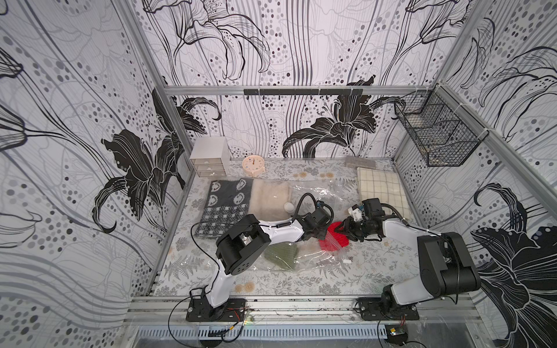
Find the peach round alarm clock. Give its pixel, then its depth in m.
(253, 165), 1.170 m
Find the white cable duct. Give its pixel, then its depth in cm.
(202, 333), 71.6 cm
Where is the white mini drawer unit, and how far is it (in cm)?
(211, 155), 106.5 cm
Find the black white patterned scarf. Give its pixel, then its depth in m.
(227, 199), 1.007 m
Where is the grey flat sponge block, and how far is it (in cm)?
(351, 161), 118.0 cm
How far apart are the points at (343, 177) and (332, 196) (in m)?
0.154
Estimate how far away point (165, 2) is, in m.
0.709
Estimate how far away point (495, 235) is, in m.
0.682
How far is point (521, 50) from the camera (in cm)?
61.0
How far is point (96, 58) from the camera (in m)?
0.616
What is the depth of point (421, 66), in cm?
88.2
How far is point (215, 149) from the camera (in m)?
1.094
